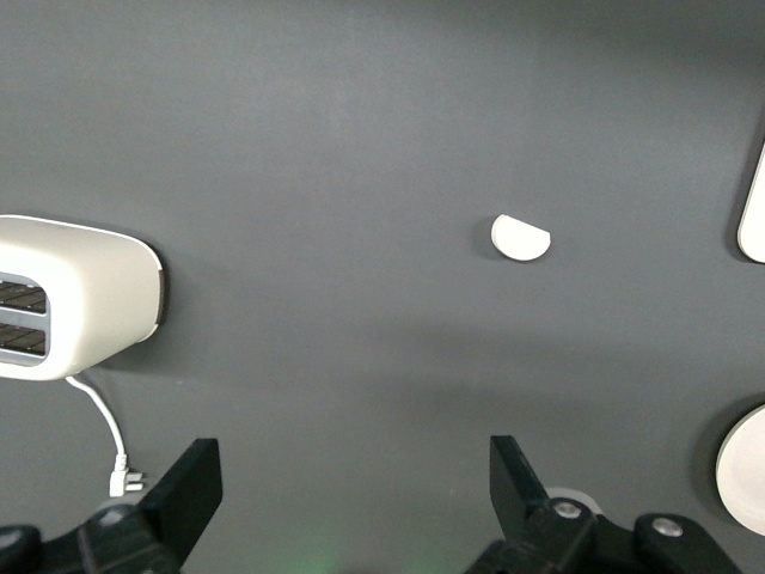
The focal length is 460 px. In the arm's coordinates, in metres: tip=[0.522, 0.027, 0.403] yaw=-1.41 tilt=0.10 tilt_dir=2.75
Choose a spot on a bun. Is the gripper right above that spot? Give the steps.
Bun: pixel (521, 237)
Going straight down, the gripper lands at: (395, 285)
Offset right in the image ≈ 0.145 m
Offset up in the image ≈ 0.058 m
Image right, in the arm's axes = (cos(yaw), sin(yaw)) = (cos(-1.41), sin(-1.41)) = (0.160, -0.987)
Image up, in the arm's axes = (-sin(yaw), cos(yaw)) = (0.987, 0.160)
Move = offset right * image right + offset up * image up = 0.145 * (0.160, -0.987) + 0.058 * (0.987, 0.160) = (0.080, -0.134) m
Goal = tip + move = (0.522, 0.027) + (0.080, -0.134) = (0.602, -0.107) m
Length of the move = sqrt(0.080^2 + (-0.134)^2) = 0.156 m
Lined up (within 0.02 m)? 0.156 >= 0.02, so no
